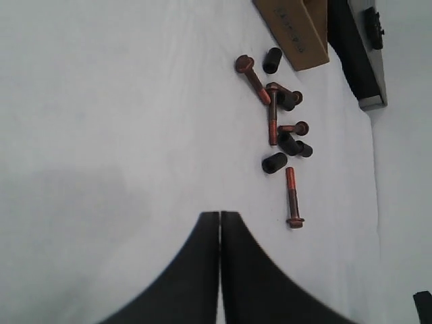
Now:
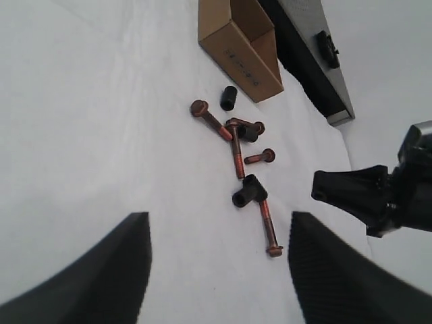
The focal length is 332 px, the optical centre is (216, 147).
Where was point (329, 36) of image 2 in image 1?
[377, 13]
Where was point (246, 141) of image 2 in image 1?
[282, 109]
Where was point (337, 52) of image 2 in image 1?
[382, 32]
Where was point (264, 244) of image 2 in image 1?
[285, 214]
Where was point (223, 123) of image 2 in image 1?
[264, 86]
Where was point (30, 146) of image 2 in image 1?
[82, 70]
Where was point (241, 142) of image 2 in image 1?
[278, 109]
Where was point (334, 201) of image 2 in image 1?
moved
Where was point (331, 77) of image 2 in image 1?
[371, 58]
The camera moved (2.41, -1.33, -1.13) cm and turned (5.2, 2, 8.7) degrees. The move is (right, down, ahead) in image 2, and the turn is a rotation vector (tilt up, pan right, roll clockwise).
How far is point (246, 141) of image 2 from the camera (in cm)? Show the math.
Match in image 1: (282, 109)
Lens distortion: small
Without the rotation = (282, 109) rotated by (-5.2, -2, -8.7) degrees = (265, 131)
Shift in x = 265 - 246 = 19 px
Pixels from centre = 265 - 216 = 49 px
Depth = (focal length * move right - pixels from centre * move ahead) / shift = (332 * 2.41 - 49 * (-1.13)) / 19 = (800.12 - (-55.37)) / 19 = 855.49 / 19 = 45.0 cm
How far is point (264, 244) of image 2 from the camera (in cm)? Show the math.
Match in image 1: (285, 214)
Lens distortion: small
Without the rotation = (285, 214) rotated by (-5.2, -2, -8.7) degrees = (286, 235)
Shift in x = 286 - 264 = 22 px
Pixels from centre = 286 - 216 = 70 px
Depth = (focal length * move right - pixels from centre * move ahead) / shift = (332 * 2.41 - 70 * (-1.13)) / 22 = (800.12 - (-79.1)) / 22 = 879.22 / 22 = 40.0 cm
